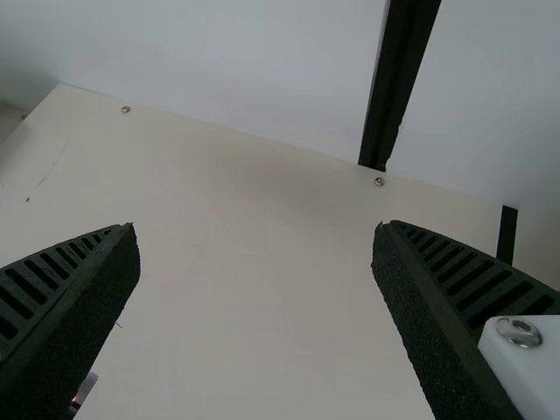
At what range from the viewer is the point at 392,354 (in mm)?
371

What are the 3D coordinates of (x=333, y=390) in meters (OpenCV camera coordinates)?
(0.056, 0.191, 0.359)

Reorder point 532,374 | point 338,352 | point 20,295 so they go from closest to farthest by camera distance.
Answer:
point 532,374 → point 20,295 → point 338,352

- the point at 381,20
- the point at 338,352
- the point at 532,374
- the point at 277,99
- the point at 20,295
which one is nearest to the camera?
the point at 532,374

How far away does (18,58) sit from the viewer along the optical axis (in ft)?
2.029

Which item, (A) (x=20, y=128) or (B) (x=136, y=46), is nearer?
(B) (x=136, y=46)

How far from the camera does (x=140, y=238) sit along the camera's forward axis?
1.523ft

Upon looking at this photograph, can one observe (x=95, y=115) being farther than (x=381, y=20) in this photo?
Yes

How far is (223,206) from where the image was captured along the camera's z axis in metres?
0.477

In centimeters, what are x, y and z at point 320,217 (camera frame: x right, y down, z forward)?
(5.3, 1.1, 45.8)

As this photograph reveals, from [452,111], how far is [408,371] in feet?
0.911

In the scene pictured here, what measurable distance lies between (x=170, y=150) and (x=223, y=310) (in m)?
0.267

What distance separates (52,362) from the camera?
67 millimetres

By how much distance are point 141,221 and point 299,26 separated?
1.054 feet

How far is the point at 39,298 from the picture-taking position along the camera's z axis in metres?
0.077

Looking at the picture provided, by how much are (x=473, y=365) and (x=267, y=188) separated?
1.420ft

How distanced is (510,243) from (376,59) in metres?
0.280

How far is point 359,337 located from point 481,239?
0.199 metres

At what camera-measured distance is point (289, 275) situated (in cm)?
42.4

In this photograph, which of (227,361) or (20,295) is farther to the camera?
(227,361)

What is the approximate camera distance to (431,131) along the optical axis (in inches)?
15.33

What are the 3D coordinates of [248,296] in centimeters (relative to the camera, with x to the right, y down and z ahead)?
(-3.9, 10.5, 41.5)

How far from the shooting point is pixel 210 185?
19.54 inches
